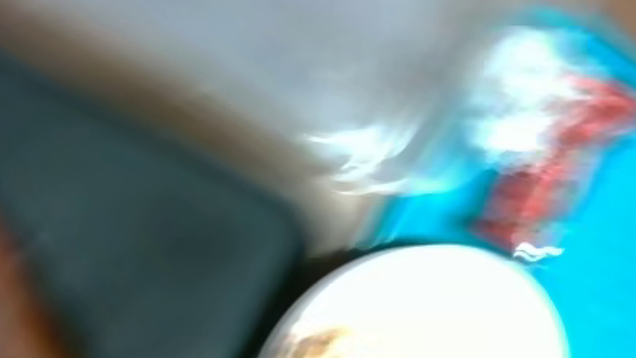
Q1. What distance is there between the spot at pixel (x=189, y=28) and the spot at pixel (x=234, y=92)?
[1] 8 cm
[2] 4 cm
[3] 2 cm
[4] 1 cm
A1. 2

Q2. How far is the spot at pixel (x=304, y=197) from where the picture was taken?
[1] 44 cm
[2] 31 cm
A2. 2

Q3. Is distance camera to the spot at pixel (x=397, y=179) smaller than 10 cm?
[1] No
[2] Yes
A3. 1

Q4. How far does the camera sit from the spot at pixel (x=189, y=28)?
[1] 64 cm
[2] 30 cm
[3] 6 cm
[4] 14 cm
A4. 2

